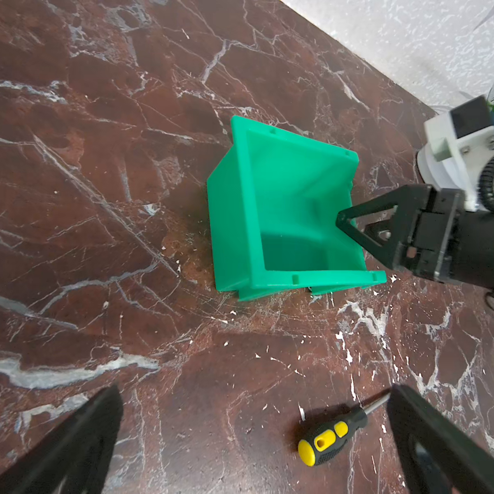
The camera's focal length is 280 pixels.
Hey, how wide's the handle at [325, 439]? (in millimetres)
26 millimetres

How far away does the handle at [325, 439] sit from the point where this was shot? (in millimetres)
237 millimetres or so.

